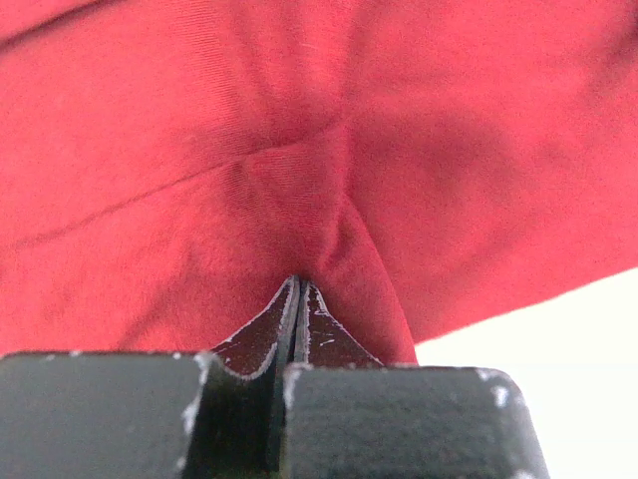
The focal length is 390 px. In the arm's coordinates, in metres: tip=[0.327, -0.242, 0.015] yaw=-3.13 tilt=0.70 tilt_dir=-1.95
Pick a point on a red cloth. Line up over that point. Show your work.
Red cloth: at (426, 157)
Spot straight below the gripper: (299, 284)
Error right in the picture ≈ 0.051 m
Error up in the picture ≈ 0.049 m
Picture right, in the arm's axes = (cos(yaw), sin(yaw)) = (cos(-3.13), sin(-3.13)) = (-1.000, -0.012)
Picture up, in the arm's axes = (-sin(yaw), cos(yaw)) = (0.012, -1.000)
Move = error right × picture right + error up × picture up = 0.051 × (-1.000, -0.012) + 0.049 × (0.012, -1.000) = (-0.050, -0.050) m
Target = tip + move = (0.327, -0.242) + (-0.050, -0.050) = (0.277, -0.292) m
Distance to move = √((-0.050)² + (-0.050)²) = 0.071 m
Lined up to begin with (within 0.02 m)? 0.071 ≥ 0.02, so no
